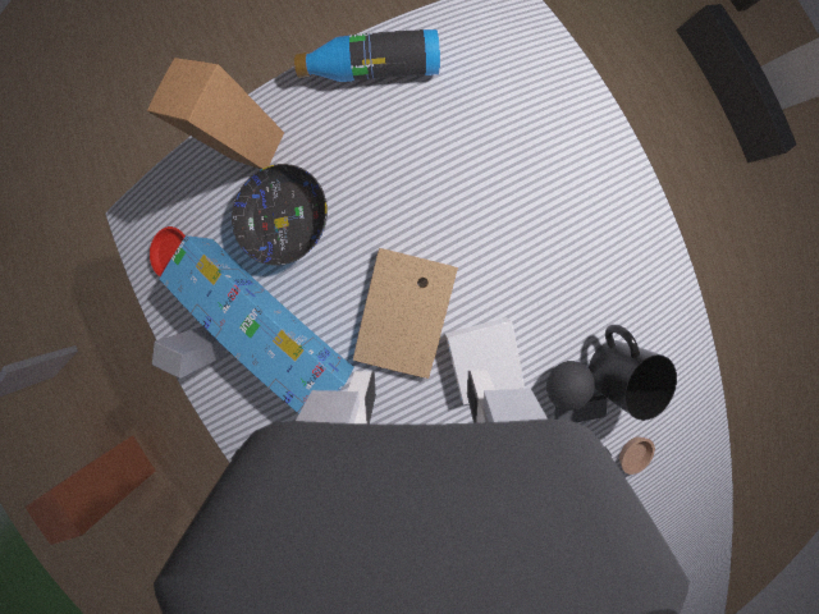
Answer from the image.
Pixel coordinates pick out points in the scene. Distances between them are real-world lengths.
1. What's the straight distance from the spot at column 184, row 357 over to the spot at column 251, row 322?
7.7 centimetres.
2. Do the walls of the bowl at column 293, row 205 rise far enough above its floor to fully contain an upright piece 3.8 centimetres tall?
No.
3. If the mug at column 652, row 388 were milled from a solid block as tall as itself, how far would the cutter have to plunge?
8.4 centimetres.
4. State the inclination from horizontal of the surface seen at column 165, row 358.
0 deg.
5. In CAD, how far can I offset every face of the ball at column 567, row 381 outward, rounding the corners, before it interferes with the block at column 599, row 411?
0.7 centimetres.
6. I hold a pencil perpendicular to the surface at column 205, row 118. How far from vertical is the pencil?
90 deg.
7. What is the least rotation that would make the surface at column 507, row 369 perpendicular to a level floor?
90 deg.
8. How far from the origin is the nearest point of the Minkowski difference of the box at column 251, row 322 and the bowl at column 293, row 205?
2.4 centimetres.
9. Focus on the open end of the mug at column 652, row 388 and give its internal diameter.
7.1 centimetres.
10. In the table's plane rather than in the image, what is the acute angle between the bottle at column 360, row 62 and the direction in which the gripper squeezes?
3 deg.
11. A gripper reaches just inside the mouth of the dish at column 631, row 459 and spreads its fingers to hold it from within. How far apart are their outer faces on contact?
4.8 centimetres.
